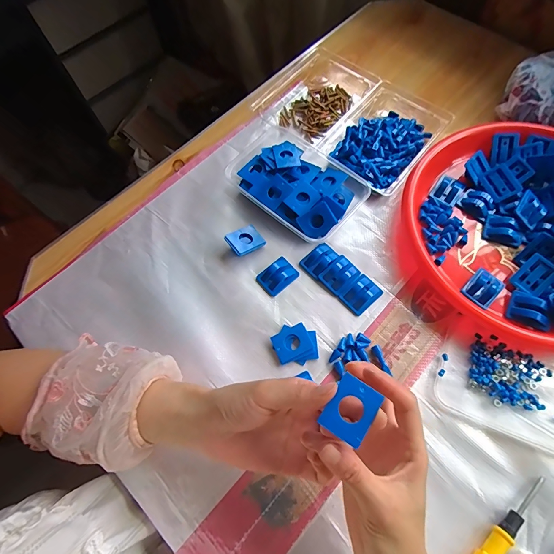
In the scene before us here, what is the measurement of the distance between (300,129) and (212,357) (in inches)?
14.08

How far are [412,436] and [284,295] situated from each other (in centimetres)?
20.5

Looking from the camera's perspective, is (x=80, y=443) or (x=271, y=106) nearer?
(x=80, y=443)

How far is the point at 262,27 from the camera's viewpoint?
80.7 centimetres

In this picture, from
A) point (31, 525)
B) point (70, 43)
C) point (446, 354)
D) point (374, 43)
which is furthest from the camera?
point (70, 43)

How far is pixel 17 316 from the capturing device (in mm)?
406

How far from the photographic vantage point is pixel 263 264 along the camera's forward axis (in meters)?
0.421

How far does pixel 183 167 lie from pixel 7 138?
3.250 ft

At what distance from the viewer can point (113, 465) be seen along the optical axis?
0.287 meters

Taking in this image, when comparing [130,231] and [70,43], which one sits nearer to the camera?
[130,231]

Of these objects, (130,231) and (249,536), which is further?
(130,231)

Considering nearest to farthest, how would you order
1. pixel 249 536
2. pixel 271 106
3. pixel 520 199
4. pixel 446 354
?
pixel 249 536
pixel 446 354
pixel 520 199
pixel 271 106

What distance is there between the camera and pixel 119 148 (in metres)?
1.182

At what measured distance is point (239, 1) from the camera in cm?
75.7

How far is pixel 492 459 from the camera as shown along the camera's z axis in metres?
0.334

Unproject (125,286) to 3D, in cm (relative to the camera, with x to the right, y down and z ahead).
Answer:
(-18.8, 1.2, 41.4)

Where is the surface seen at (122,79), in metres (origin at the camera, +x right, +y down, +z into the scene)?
(-0.502, -0.642, 1.087)

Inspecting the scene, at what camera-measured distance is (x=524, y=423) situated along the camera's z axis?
1.136 ft

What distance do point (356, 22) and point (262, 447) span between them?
0.702m

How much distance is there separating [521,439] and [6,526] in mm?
460

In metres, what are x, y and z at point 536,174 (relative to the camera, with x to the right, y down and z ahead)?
(0.337, -0.133, 0.435)

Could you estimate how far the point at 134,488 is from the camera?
0.335 metres

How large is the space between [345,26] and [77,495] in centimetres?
77.9
